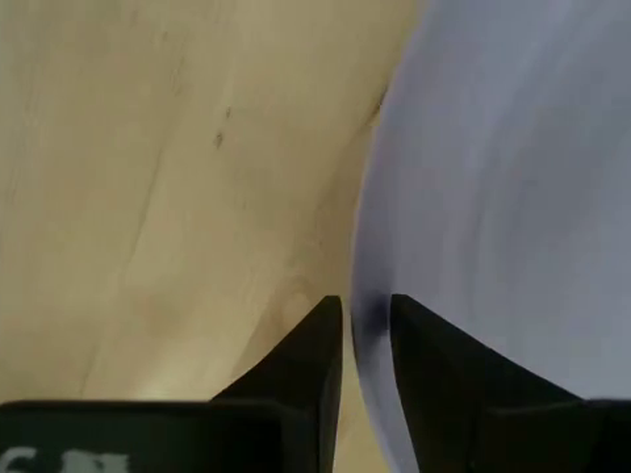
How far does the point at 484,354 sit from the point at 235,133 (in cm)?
8.8

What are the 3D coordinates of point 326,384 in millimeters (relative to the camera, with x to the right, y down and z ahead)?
(2, 24, 68)

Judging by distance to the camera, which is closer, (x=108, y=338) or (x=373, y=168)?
(x=373, y=168)

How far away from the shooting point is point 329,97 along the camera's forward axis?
0.115 meters

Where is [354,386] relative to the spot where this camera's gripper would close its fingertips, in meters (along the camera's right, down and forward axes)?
(0.002, 0.033, 0.039)

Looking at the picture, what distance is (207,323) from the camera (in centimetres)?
14.9

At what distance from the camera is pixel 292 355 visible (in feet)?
0.237

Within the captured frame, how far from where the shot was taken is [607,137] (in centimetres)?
10.5

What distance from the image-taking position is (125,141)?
129 mm

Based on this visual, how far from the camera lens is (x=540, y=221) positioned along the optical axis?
11.3 centimetres

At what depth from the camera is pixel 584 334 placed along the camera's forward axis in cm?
12.1

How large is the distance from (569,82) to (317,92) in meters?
0.062

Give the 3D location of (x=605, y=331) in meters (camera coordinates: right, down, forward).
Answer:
(0.084, 0.027, 0.120)

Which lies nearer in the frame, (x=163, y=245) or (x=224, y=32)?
(x=224, y=32)

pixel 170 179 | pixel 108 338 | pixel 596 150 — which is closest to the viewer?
pixel 596 150

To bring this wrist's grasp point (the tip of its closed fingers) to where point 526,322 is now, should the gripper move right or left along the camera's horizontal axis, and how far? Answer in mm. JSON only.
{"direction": "right", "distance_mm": 50}

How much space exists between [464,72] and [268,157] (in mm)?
56

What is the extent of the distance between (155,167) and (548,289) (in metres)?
0.121

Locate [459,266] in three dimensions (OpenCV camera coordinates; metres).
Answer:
(0.040, 0.008, 0.118)

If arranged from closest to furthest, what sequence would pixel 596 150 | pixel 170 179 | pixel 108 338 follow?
pixel 596 150
pixel 170 179
pixel 108 338

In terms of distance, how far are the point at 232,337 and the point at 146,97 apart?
8.2 centimetres

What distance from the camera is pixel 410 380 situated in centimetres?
7.8

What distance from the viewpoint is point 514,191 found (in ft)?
0.364

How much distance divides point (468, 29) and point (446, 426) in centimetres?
8.5

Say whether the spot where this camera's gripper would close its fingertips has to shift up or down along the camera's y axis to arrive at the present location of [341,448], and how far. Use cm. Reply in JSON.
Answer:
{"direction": "down", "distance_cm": 6.0}

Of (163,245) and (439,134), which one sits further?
(163,245)

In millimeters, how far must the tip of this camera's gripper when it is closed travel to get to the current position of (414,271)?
21
